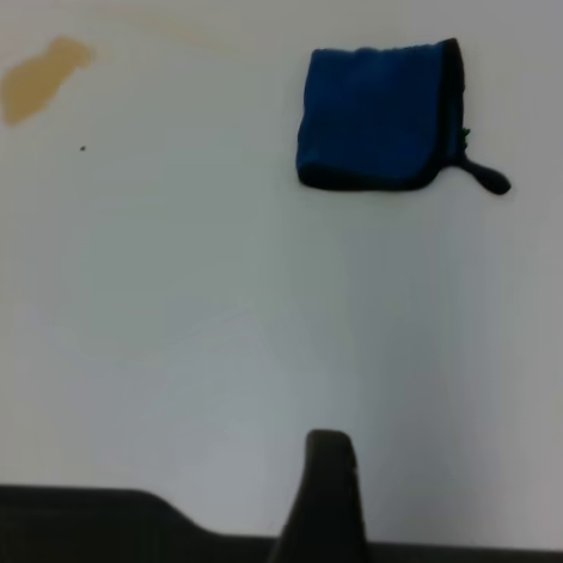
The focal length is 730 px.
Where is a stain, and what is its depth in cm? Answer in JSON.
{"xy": [42, 79], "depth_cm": 58.2}
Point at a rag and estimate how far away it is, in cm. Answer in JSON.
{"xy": [377, 115], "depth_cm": 54.1}
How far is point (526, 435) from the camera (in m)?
0.483
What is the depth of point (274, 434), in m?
0.493
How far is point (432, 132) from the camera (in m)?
0.531
